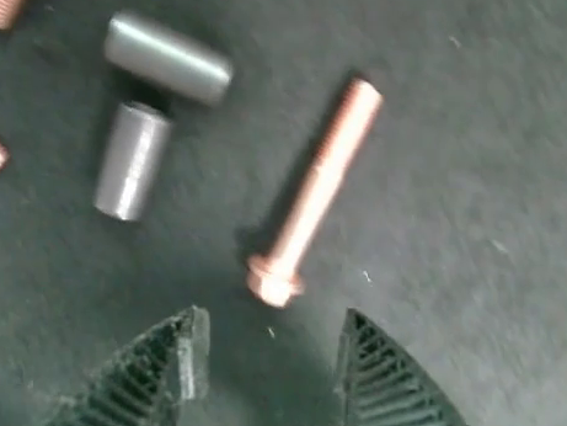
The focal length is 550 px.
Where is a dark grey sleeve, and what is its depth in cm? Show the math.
Position in the image: (132, 160)
Endpoints: (112, 216), (148, 107)
Span in pixels = √((148 - 112)² + (216 - 107)²) = 115 px
Physical span ≈ 3.6 cm
Depth = focal length · physical span / span in pixels = 550 · 3.6 / 115 = 17.2 cm
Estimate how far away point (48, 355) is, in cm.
21.2
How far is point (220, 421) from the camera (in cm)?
22.1
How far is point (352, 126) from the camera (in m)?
0.171
